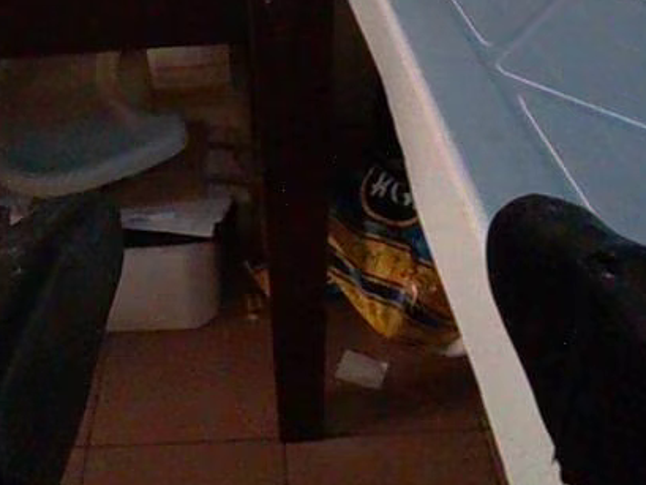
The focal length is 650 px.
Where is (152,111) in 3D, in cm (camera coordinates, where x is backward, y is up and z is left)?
(-91.8, 19.2, 25.1)

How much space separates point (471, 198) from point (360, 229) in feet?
2.34

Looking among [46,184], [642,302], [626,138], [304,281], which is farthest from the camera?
[46,184]

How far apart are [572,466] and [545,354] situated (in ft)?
0.04

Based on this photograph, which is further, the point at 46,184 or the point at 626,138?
the point at 46,184

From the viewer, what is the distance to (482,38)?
0.852 feet

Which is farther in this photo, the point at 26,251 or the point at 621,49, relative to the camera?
the point at 621,49

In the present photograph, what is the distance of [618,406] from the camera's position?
2.83 inches

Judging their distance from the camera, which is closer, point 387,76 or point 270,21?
point 387,76

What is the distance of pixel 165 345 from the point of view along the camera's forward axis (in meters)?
0.95

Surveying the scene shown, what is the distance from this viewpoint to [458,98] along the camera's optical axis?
0.741 ft

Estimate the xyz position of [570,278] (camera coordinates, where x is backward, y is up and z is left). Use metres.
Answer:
(-0.082, -0.004, -0.030)

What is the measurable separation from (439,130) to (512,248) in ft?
0.41

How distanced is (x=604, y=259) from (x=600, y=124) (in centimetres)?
15.0

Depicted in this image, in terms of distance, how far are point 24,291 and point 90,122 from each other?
89.5 cm

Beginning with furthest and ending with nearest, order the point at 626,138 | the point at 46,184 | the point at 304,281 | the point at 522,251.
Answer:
the point at 46,184 > the point at 304,281 > the point at 626,138 > the point at 522,251

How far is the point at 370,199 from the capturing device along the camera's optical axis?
917mm

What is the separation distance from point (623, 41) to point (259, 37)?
0.841ft

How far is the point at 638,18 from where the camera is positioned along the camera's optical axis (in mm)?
272

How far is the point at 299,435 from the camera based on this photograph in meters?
0.88

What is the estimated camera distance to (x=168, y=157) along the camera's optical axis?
89.8 cm

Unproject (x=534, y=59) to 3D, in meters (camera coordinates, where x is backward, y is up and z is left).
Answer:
(-0.245, 0.069, -0.080)

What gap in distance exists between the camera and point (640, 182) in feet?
0.63
